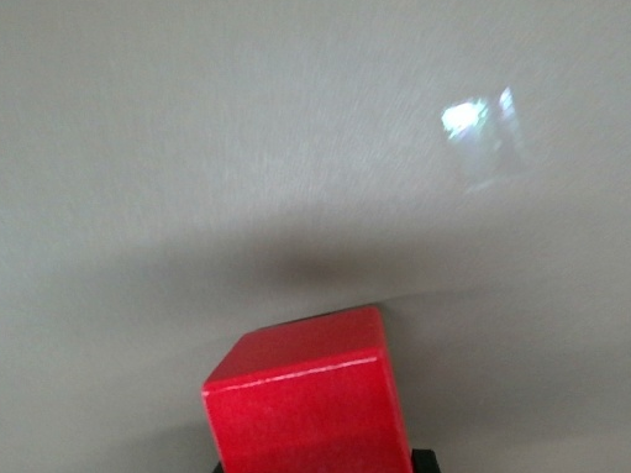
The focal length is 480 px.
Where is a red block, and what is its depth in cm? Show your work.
Pixel: (300, 401)
Endpoints: (217, 448), (398, 408)
Apparent size = √((398 − 217)² + (448 − 408)²) = 185 px
Physical size ≈ 4.9 cm
Distance from the camera = focal length × physical size / apparent size = 480 × 4.9 / 185 = 12.7 cm
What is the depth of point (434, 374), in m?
0.18
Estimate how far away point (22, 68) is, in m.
0.16
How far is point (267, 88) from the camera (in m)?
0.16
